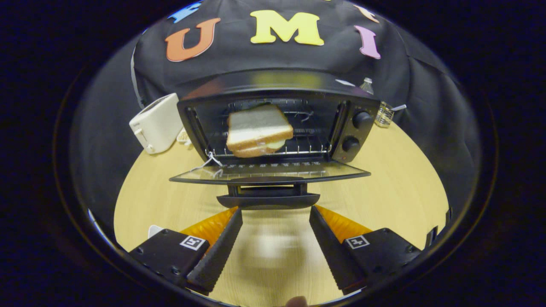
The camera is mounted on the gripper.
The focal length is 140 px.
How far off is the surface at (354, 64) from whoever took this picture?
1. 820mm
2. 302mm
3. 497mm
3

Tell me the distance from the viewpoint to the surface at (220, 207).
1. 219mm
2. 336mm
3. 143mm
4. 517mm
1

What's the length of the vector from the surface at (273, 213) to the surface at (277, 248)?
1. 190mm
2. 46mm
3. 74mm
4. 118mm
3

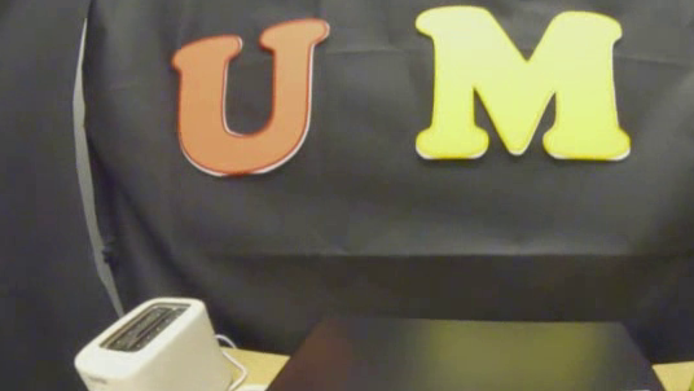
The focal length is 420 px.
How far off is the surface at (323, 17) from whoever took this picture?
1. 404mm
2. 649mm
2

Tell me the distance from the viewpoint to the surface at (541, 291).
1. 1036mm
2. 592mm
2

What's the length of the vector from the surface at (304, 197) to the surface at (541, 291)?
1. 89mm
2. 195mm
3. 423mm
3

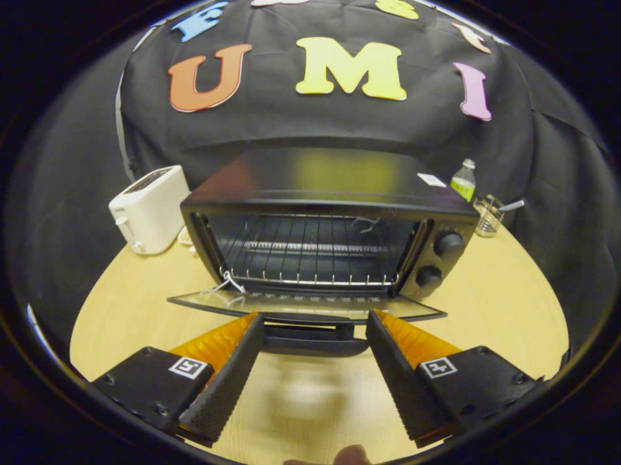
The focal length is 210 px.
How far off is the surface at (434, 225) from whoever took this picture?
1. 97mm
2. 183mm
2

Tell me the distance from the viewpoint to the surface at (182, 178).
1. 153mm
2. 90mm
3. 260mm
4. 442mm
4

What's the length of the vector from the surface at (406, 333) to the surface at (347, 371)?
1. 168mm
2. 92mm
1

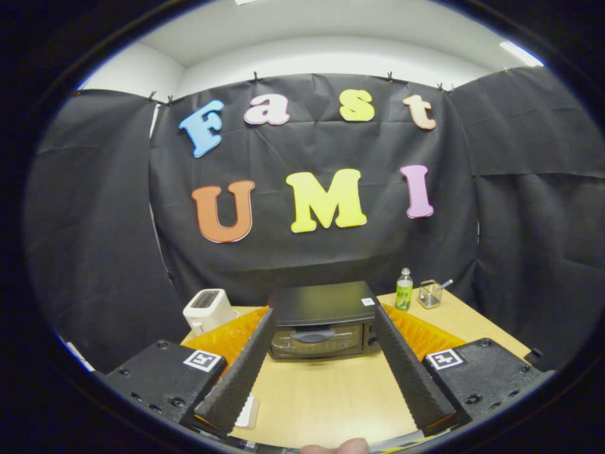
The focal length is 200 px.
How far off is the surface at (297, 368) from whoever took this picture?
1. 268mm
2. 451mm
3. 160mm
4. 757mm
2

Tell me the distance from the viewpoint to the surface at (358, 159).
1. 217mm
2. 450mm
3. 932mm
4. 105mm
3

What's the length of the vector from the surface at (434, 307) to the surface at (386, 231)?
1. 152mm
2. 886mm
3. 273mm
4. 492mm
4

